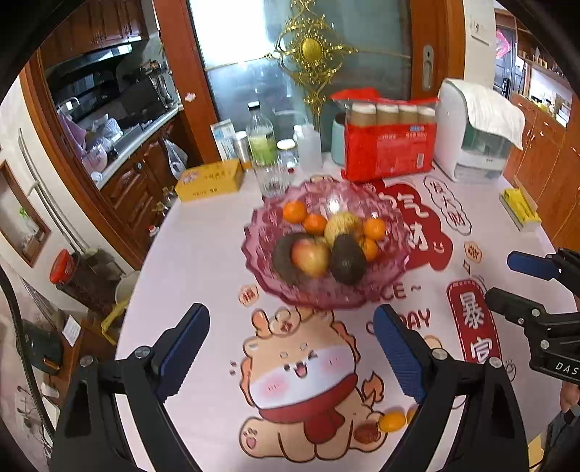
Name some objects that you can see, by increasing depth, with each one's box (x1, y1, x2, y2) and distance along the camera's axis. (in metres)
- dark green avocado: [330, 234, 366, 285]; 0.314 m
- red yellow apple: [291, 239, 331, 278]; 0.333 m
- dark green avocado: [272, 232, 314, 285]; 0.341 m
- red plastic snack package: [331, 88, 438, 182]; 0.438 m
- pink glass fruit bowl: [241, 179, 410, 310]; 0.441 m
- green labeled plastic bottle: [246, 101, 277, 167]; 0.523 m
- clear drinking glass: [254, 160, 290, 198]; 0.528 m
- yellow cardboard box: [175, 159, 244, 202]; 0.546 m

